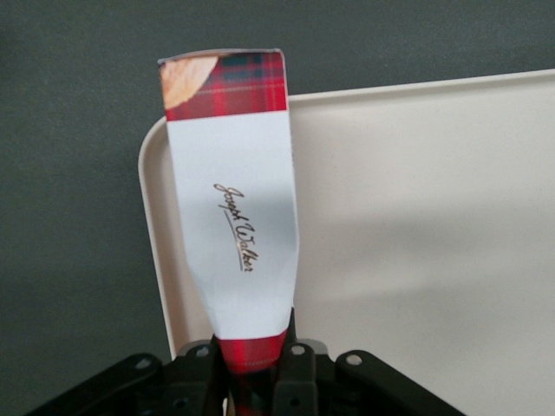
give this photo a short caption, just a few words gripper holding a tartan-trimmed package
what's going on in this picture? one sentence a black gripper is holding a white and red tartan package with joseph walker written on it, above a cream tray on a dark green surface.
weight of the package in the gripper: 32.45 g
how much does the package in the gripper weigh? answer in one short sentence the package weighs 32.45 g.
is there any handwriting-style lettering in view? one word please yes
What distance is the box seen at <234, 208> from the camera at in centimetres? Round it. 11 cm
